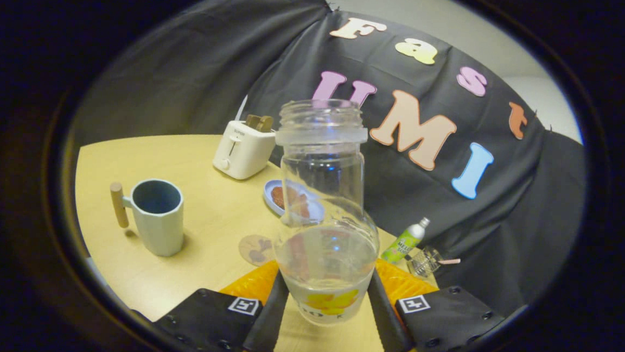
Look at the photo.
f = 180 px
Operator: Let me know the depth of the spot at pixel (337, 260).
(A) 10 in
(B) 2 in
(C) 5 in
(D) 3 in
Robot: D
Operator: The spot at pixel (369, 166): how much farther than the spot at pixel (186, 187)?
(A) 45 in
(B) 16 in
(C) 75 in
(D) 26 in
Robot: B
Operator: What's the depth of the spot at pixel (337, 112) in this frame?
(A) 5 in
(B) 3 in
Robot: B
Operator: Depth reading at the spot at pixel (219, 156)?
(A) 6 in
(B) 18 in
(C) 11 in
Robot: B
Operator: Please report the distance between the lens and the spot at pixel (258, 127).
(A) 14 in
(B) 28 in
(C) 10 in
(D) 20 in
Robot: D
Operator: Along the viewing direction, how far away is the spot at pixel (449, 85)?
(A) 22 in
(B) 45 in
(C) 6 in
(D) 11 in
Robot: A
